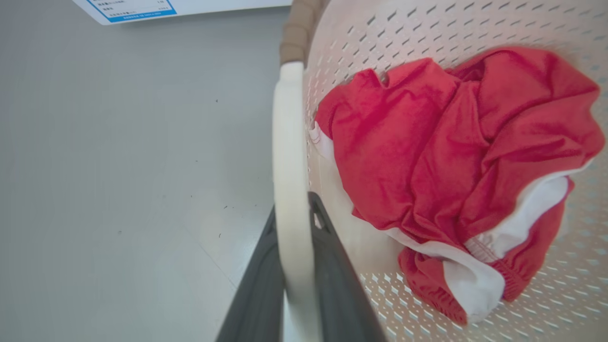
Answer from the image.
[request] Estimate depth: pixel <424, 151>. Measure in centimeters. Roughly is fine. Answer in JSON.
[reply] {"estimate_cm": 19}
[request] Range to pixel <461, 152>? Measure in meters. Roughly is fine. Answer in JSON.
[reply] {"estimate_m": 0.17}
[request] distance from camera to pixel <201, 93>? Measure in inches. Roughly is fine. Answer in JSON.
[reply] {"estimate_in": 9}
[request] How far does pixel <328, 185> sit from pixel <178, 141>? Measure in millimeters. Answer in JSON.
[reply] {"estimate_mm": 149}
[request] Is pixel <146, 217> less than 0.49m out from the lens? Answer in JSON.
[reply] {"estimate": true}
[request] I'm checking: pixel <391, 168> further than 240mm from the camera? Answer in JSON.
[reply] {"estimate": false}
